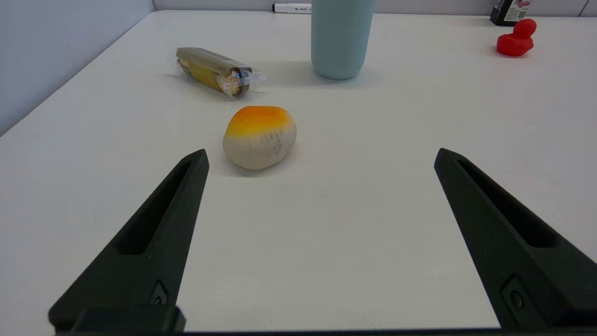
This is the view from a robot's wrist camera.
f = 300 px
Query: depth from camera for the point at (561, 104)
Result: Depth: 33.9 cm.
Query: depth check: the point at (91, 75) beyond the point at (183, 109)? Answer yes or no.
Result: Yes
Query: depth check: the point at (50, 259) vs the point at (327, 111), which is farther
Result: The point at (327, 111) lies farther out.
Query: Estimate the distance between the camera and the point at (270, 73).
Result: Estimated at 39.3 cm.
